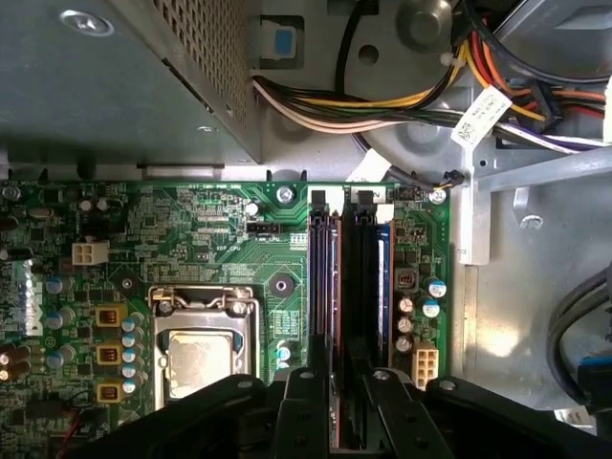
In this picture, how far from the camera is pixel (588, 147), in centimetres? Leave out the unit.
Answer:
15.8
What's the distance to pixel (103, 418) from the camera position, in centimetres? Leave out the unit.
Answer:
18.5
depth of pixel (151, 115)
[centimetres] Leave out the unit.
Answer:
9.8
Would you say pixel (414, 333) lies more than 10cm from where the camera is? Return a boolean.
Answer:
True
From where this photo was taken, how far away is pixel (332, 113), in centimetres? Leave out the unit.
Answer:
17.5
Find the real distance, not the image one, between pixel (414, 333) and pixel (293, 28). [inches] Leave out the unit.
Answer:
6.3
